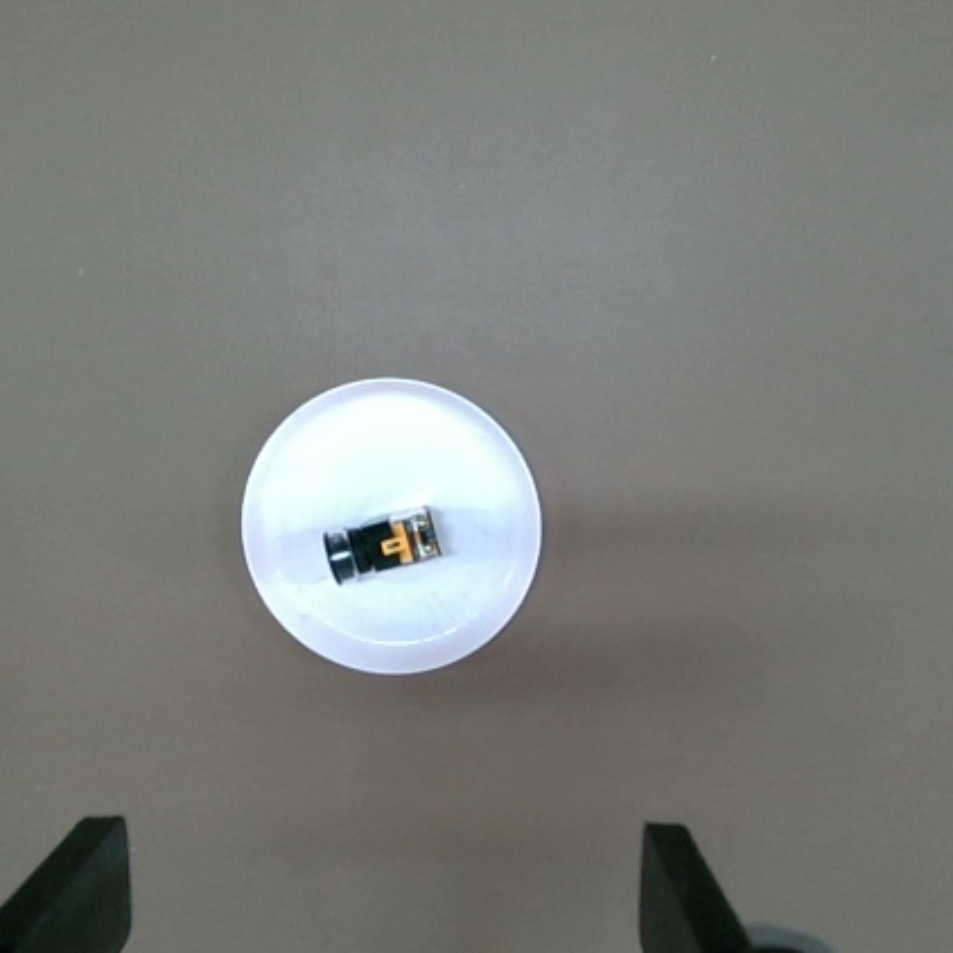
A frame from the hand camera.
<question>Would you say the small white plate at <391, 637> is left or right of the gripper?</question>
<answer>Left</answer>
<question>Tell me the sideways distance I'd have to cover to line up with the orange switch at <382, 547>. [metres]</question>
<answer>Left 0.026 metres</answer>
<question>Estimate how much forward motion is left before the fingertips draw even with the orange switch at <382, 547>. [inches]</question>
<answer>14.2 inches</answer>
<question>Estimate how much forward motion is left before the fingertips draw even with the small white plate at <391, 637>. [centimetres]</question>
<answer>39.9 centimetres</answer>
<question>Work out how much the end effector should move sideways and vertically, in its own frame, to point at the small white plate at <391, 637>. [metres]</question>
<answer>Left 0.023 metres and down 0.058 metres</answer>
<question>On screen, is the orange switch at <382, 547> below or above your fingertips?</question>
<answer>Above</answer>
